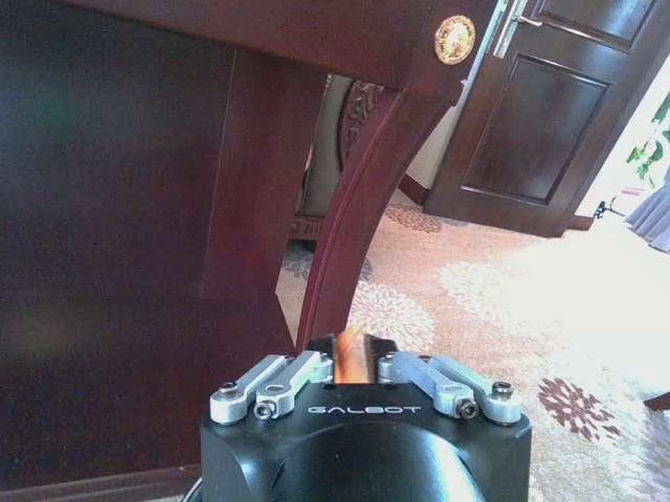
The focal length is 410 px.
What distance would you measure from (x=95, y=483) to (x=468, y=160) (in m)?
1.74

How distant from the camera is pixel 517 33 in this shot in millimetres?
1569

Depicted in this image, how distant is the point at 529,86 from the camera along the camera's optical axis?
1664 mm

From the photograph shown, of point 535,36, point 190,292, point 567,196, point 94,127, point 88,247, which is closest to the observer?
point 94,127

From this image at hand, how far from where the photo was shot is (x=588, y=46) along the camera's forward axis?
1.63m

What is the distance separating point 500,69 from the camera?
5.296ft

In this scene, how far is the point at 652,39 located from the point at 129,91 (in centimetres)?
200.6

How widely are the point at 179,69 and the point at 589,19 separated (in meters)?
1.70

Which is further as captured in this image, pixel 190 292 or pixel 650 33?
pixel 650 33

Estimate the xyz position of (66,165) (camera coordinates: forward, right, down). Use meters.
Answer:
(0.616, -0.403, -0.133)

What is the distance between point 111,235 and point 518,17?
1.61 metres

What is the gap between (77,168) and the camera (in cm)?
62.5

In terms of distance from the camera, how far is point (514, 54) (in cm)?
159.5

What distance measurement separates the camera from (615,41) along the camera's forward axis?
1638mm

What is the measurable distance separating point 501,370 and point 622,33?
150.3 cm

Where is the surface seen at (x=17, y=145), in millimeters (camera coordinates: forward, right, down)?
(579, -449, -154)

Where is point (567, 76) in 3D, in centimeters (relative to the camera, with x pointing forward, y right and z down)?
(166.4, 96.6, -72.3)

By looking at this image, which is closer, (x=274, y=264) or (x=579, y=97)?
(x=274, y=264)

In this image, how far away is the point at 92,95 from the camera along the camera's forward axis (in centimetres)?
58.3

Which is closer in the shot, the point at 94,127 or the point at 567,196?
the point at 94,127

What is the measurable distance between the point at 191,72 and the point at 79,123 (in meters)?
0.18

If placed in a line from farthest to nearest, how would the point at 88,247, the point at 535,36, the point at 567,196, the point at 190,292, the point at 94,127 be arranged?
1. the point at 567,196
2. the point at 535,36
3. the point at 190,292
4. the point at 88,247
5. the point at 94,127

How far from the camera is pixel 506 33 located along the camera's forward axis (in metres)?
1.56
